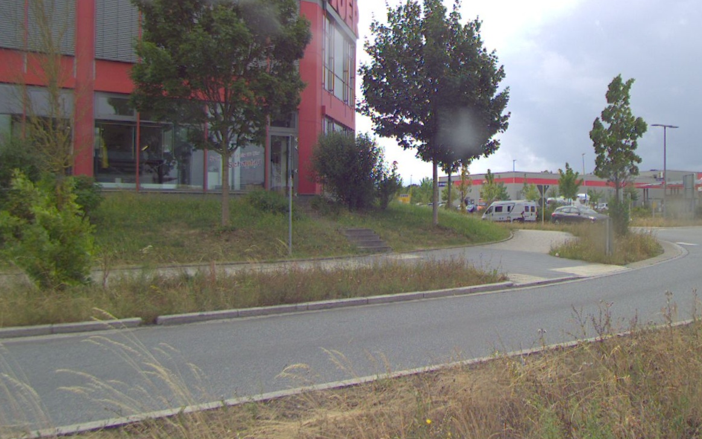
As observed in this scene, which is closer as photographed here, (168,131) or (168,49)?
(168,49)

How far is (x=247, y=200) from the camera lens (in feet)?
69.7

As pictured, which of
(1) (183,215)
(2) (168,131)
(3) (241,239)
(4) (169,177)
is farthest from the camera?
(4) (169,177)

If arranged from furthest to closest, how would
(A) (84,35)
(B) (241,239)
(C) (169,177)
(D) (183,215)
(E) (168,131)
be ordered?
(C) (169,177), (E) (168,131), (A) (84,35), (D) (183,215), (B) (241,239)

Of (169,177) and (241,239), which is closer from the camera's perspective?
(241,239)

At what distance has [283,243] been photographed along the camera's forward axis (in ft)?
55.4

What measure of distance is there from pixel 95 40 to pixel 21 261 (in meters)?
15.3

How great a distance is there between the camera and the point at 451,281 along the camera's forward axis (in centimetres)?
1087

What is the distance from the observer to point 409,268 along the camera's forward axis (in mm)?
12477

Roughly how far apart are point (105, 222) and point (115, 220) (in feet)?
0.89

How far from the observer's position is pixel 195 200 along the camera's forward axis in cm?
2063

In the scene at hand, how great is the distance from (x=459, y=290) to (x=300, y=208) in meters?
13.0

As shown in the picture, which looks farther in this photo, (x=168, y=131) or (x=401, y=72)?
(x=168, y=131)

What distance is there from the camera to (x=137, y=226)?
652 inches

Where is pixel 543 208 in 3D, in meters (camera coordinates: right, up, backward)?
(22.49, 1.22, -67.65)

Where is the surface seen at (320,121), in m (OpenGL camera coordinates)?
(-1.30, 4.14, -26.23)

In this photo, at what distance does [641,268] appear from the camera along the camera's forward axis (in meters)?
13.0

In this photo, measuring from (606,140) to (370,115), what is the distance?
9.30 metres

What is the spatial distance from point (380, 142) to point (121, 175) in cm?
1058

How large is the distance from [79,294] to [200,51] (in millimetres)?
7496

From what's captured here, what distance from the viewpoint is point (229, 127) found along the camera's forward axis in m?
17.2

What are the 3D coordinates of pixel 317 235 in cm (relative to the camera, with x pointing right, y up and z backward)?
(-95, -43, -1745)

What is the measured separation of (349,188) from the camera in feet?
76.2
